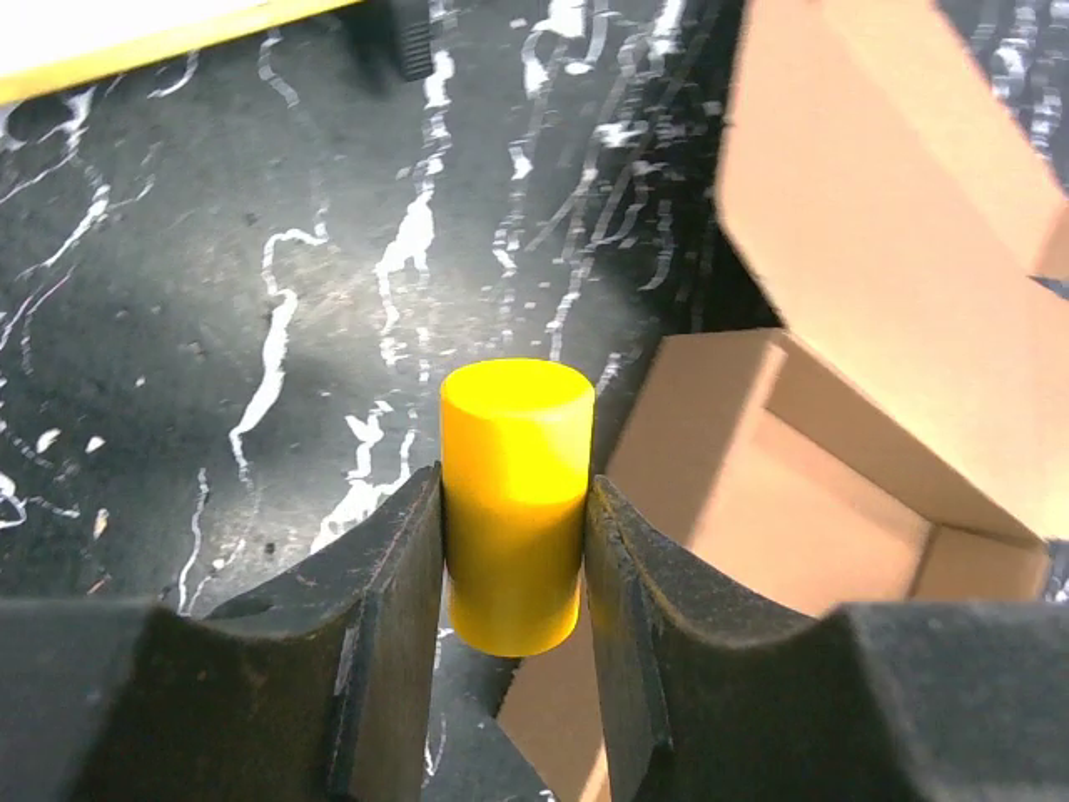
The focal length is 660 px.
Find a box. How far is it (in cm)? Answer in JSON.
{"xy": [886, 199], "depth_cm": 31.3}
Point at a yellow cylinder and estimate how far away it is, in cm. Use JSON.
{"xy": [518, 416], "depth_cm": 11.5}
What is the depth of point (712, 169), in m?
0.293
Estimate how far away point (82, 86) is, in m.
0.182
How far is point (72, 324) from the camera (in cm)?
18.8
